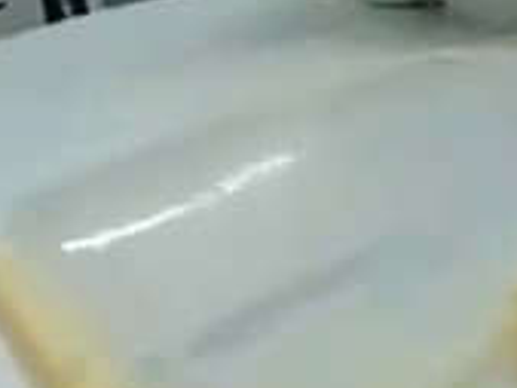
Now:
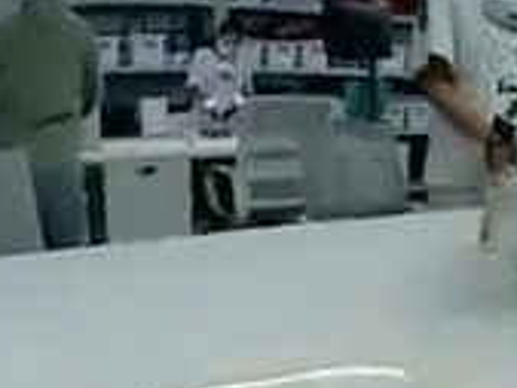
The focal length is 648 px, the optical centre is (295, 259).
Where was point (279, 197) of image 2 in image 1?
hidden
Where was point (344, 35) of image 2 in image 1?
out of view
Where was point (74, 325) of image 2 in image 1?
out of view
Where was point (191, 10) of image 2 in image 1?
out of view
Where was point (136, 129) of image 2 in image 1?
out of view
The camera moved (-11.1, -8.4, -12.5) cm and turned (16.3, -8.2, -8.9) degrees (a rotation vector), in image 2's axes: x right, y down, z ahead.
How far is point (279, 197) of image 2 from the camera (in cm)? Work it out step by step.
In image 1: hidden, so can't triangulate
Depth: about 293.9 cm
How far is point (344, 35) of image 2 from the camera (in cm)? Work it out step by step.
In image 1: out of view, so can't triangulate
Depth: about 432.7 cm
